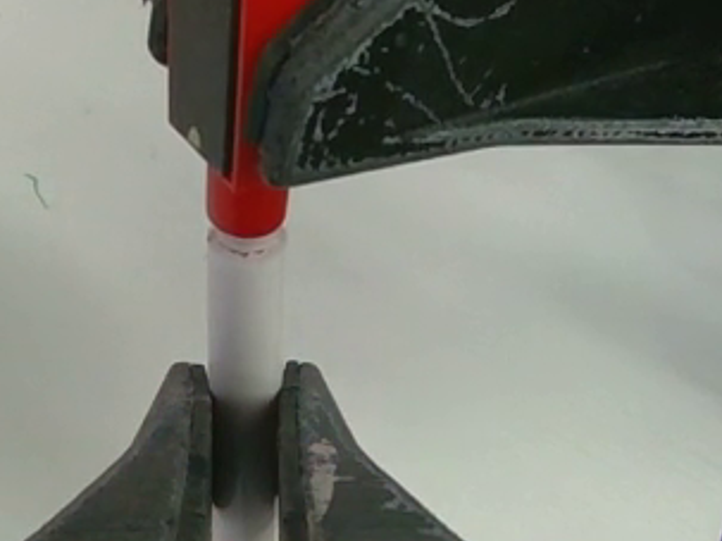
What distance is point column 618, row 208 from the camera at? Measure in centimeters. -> 48.0 cm from the camera.
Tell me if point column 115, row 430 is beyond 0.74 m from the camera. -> No
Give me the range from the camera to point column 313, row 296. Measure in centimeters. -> Close to 41.4 cm.
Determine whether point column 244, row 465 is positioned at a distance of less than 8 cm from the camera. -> No
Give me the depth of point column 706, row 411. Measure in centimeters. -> Estimated at 45.2 cm.
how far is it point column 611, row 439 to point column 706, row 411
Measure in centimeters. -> Looks like 5.0 cm.
